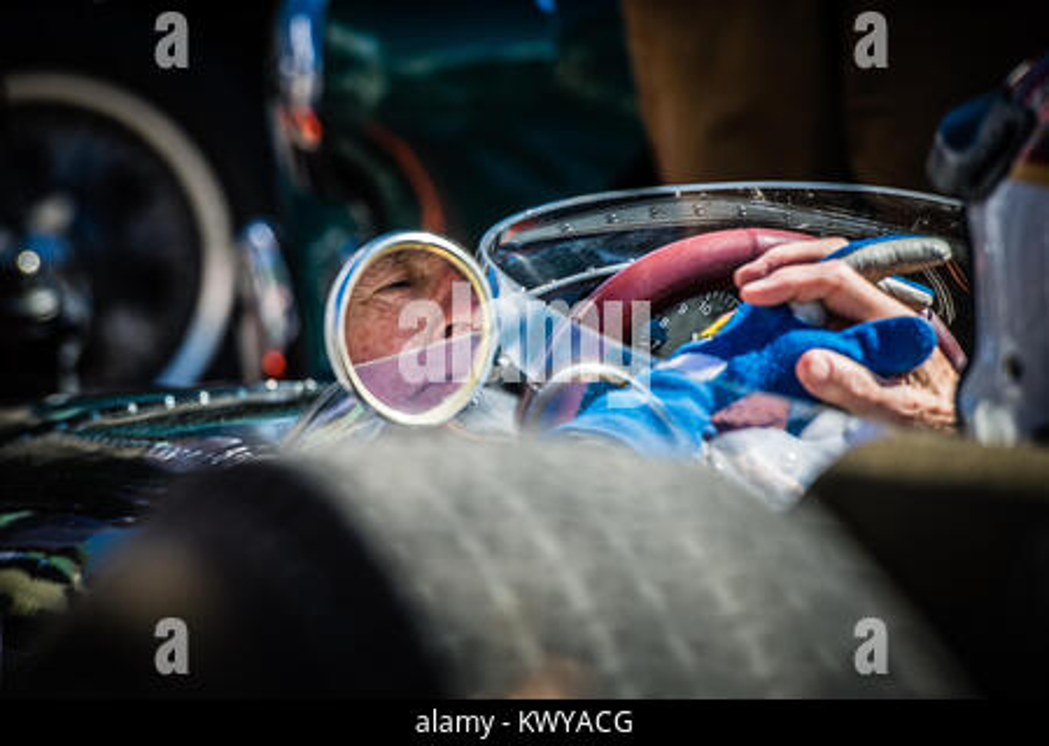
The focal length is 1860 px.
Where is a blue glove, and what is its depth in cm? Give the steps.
Location: (744, 374)
Opposite edges: (558, 430), (921, 318)
Size in pixels = √((921 − 558)² + (430 − 318)²) = 380 px
Actual size ≈ 20.7 cm
Distance = focal length × actual size / size in pixels = 1860 × 20.7 / 380 = 101.3 cm
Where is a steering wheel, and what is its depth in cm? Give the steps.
Location: (667, 283)
Opposite edges: (518, 409), (805, 234)
Size in pixels = √((805 − 518)² + (409 − 234)²) = 336 px
Actual size ≈ 19.5 cm
Distance = focal length × actual size / size in pixels = 1860 × 19.5 / 336 = 107.9 cm
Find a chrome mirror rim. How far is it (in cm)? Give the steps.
Location: (343, 308)
Opposite edges: (383, 236), (439, 423)
Size in pixels = √((439 − 383)² + (423 − 236)²) = 195 px
Actual size ≈ 10.9 cm
Distance = focal length × actual size / size in pixels = 1860 × 10.9 / 195 = 104.0 cm
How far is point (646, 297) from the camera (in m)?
1.074
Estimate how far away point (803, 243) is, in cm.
104.8
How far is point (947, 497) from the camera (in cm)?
89.3
